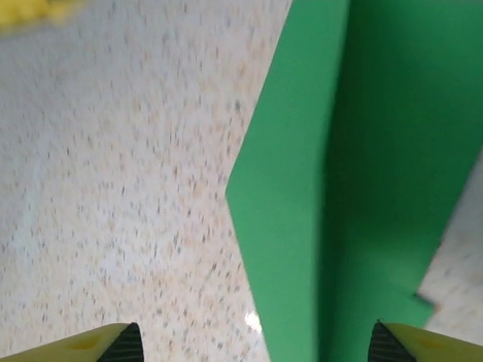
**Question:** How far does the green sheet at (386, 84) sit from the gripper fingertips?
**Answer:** 111 mm

